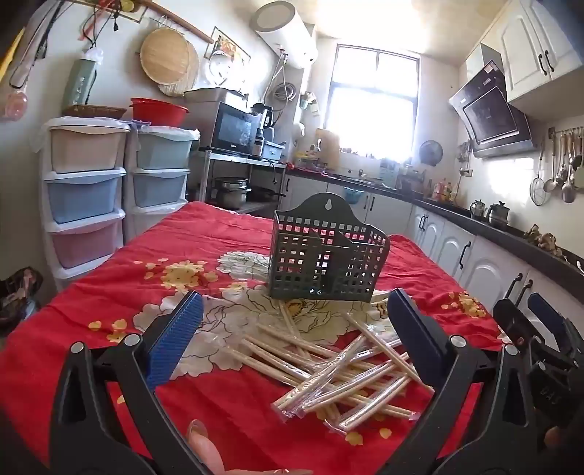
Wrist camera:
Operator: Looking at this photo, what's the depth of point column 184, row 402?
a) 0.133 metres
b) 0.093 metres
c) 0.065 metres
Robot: a
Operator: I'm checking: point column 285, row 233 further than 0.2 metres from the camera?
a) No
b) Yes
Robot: b
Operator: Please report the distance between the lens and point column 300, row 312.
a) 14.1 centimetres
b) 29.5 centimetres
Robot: b
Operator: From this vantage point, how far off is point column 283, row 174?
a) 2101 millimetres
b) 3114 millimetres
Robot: a
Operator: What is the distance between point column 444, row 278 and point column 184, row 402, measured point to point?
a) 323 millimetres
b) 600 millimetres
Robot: b
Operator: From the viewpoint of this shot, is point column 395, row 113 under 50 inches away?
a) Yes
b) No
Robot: b
